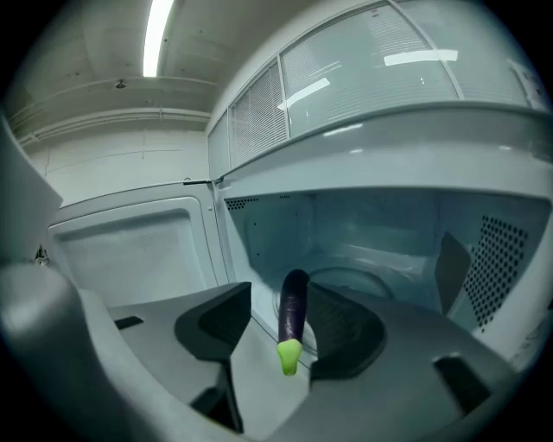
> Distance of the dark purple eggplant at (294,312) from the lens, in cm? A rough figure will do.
14
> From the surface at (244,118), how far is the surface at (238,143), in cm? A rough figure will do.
30
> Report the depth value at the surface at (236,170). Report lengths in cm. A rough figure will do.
14
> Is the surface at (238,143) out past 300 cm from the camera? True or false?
false
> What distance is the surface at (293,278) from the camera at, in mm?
190
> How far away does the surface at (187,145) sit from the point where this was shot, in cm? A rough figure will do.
217
